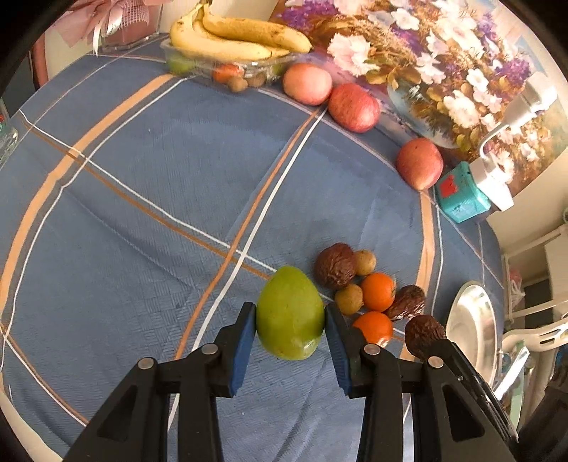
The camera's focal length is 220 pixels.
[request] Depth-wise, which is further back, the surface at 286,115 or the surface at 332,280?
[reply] The surface at 286,115.
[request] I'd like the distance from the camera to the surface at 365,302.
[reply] Roughly 174 mm.
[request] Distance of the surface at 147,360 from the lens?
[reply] Roughly 65 mm.
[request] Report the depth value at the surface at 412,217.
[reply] Roughly 248 mm.
